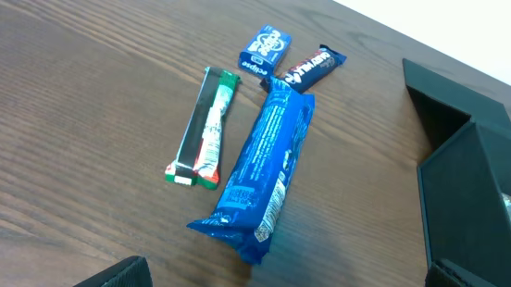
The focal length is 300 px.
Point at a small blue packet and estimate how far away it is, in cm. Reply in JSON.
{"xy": [263, 52], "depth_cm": 32.9}
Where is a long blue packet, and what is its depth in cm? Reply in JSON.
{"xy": [241, 221], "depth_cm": 18.6}
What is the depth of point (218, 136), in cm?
24.4
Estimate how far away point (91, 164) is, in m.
0.216
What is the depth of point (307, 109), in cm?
28.1
